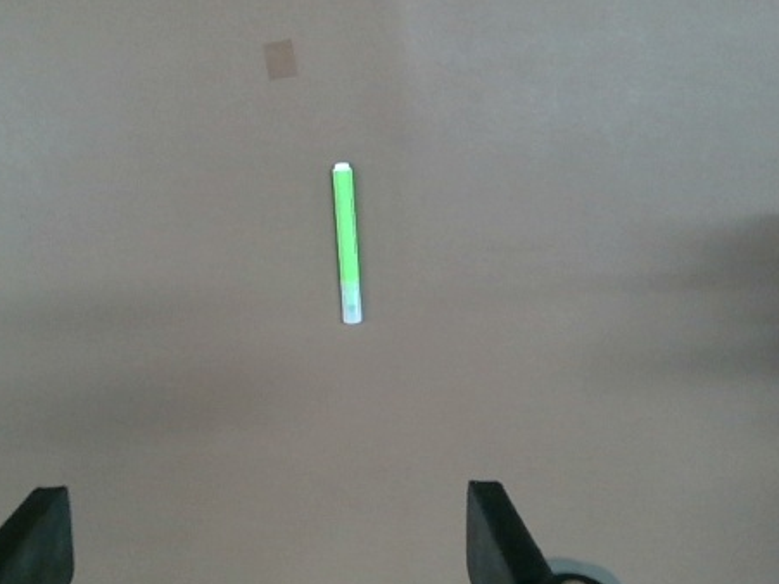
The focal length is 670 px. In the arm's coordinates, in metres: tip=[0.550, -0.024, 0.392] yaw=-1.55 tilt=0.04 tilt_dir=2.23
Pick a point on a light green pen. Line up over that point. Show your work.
Light green pen: pixel (341, 173)
Where the gripper would land: (319, 262)
Offset right in the image ≈ 0.020 m
Offset up in the image ≈ 0.074 m
Image right, in the arm's axes = (cos(yaw), sin(yaw)) = (cos(-1.55), sin(-1.55)) = (0.021, -1.000)
Image up, in the arm's axes = (-sin(yaw), cos(yaw)) = (1.000, 0.021)
Move = offset right × image right + offset up × image up = 0.020 × (0.021, -1.000) + 0.074 × (1.000, 0.021) = (0.074, -0.018) m
Target = tip + move = (0.550, -0.024) + (0.074, -0.018) = (0.624, -0.042) m
Length of the move = √(0.074² + (-0.018)²) = 0.076 m
Already lined up (within 0.02 m)? 0.076 ≥ 0.02, so no
